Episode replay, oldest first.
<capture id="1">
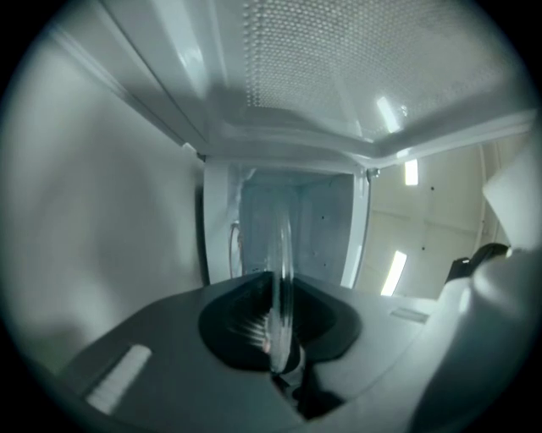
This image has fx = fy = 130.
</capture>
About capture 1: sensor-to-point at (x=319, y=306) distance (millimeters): 63
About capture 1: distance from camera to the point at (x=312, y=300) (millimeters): 68
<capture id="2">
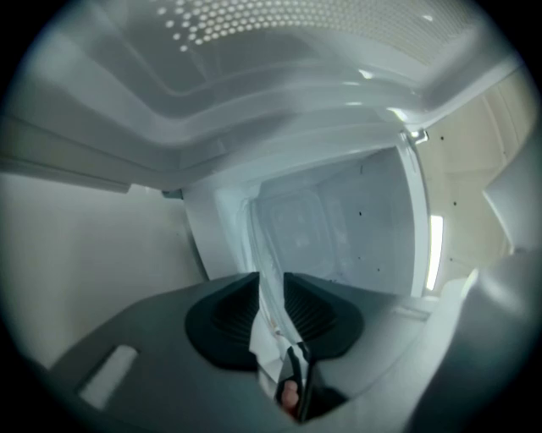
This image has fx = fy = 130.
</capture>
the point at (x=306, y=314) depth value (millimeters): 68
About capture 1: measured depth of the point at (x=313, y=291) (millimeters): 72
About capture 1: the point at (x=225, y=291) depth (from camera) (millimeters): 68
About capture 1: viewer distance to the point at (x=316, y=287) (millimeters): 74
